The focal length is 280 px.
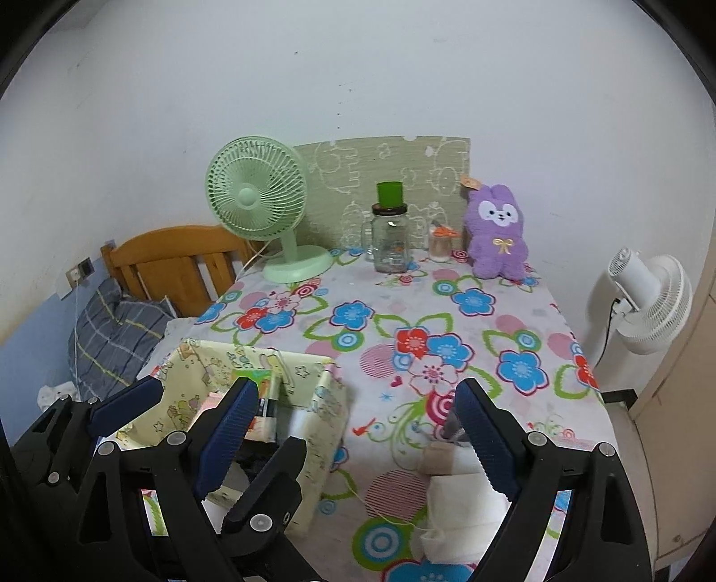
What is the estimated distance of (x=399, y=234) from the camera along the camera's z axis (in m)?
0.537

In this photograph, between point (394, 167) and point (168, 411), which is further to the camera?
point (394, 167)

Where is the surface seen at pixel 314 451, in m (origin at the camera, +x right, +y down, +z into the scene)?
(-0.033, 0.115, 0.197)

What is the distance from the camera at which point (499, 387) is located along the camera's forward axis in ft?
1.010

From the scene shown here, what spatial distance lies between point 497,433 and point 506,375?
0.974 ft

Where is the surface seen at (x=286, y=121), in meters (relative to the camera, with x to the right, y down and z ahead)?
(-0.171, -0.458, 0.556)

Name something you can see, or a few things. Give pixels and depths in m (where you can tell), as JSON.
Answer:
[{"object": "beige roll", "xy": [441, 457], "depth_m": 0.233}, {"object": "folded white cloth", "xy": [466, 502], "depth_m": 0.186}, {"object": "white floor fan", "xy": [649, 305]}]

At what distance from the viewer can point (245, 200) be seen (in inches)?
17.63

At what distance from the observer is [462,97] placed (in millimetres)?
448

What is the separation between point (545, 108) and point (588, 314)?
631mm

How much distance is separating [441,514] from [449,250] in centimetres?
53.4

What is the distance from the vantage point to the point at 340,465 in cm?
25.3

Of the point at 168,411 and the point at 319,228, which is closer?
the point at 168,411

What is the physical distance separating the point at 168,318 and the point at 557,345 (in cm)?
115.5

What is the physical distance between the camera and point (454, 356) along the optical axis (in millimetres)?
365

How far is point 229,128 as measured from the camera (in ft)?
1.899

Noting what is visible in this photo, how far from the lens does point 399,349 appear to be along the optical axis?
0.391 metres

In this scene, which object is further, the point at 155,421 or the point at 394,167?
the point at 394,167
